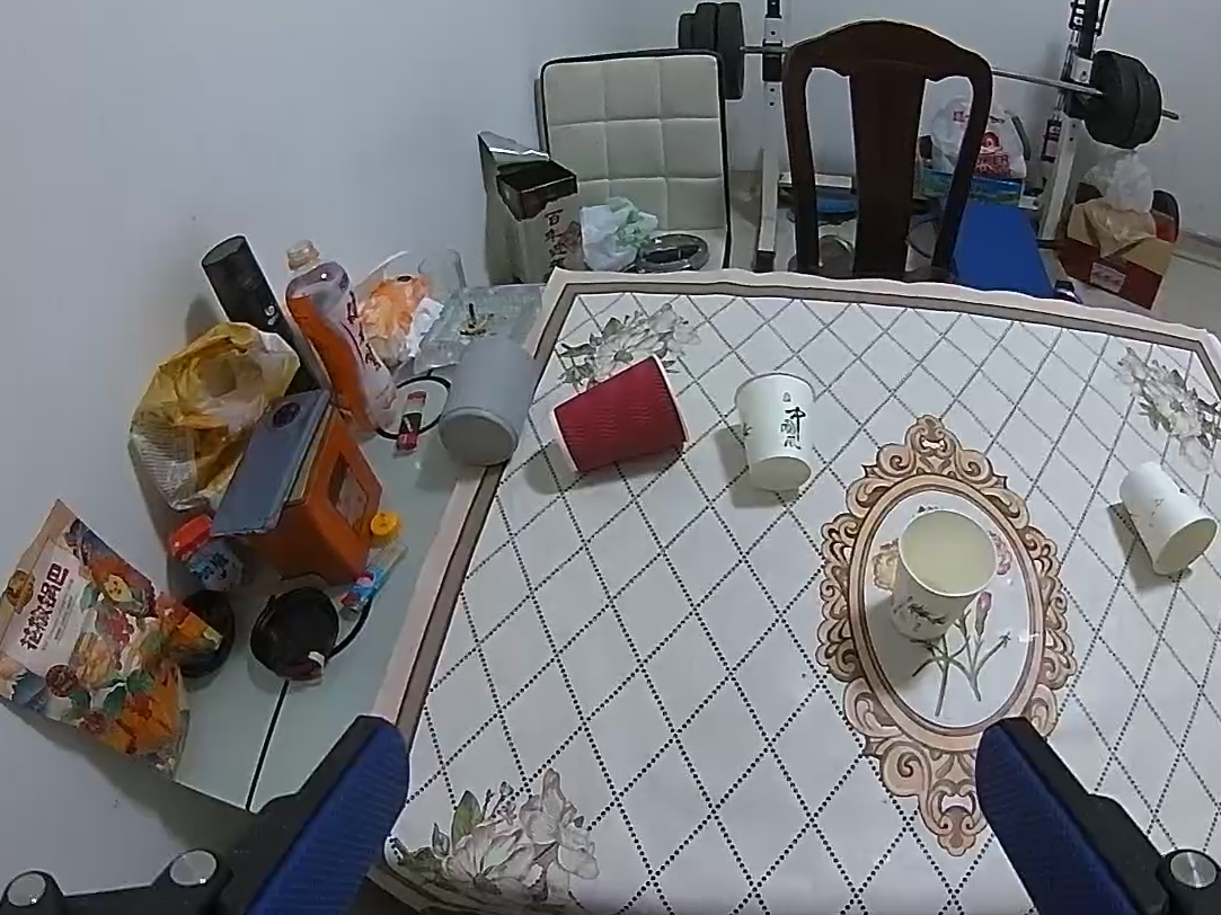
Compared with the white cup at pixel (x=943, y=578), does the grey canister have more room between it and the photo's bottom edge?
A) no
B) yes
=> B
In a mirror-image copy of this picture, where would the grey canister be relative to the white cup at pixel (x=943, y=578): right or left?
A) right
B) left
=> A
If the camera rolled a half turn around its lens axis, which side of the image would the white cup at pixel (x=943, y=578) be on, left or right?
A) left
B) right
=> A
If this picture were rotated 90 degrees clockwise, which of the white cup at pixel (x=943, y=578) or the grey canister would be further left?
A) the grey canister
B) the white cup
=> B
